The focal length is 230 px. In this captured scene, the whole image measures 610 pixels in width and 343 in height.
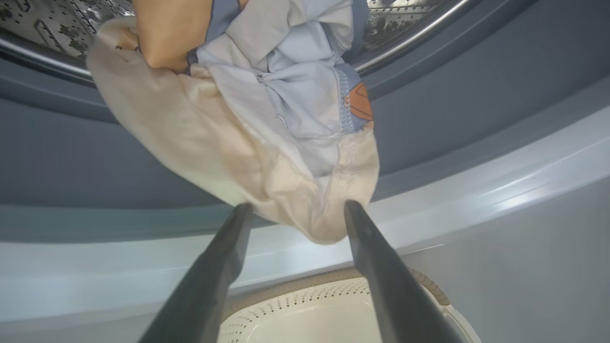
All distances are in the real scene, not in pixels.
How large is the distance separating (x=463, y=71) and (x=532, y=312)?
49.0 centimetres

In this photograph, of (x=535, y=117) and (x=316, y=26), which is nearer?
(x=535, y=117)

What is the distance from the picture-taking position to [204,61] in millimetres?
142

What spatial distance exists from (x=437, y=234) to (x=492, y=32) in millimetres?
136

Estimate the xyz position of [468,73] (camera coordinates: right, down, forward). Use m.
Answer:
(0.092, -0.062, 0.129)

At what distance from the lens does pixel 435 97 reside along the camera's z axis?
134 mm

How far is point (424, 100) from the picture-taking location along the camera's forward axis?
136mm

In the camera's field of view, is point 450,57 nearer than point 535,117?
No

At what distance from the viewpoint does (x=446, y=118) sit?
12.5 cm

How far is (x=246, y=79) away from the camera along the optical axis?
0.142 m

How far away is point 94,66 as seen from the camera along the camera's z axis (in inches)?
4.73

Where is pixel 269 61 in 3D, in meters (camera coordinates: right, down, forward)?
(-0.024, -0.081, 0.154)

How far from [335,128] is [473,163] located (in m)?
0.071

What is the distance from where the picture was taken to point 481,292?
398 mm

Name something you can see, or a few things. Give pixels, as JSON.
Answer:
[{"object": "steel drum", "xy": [42, 19]}]

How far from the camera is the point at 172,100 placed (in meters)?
0.128

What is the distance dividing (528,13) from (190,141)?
0.191 m

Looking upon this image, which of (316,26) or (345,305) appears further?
(345,305)
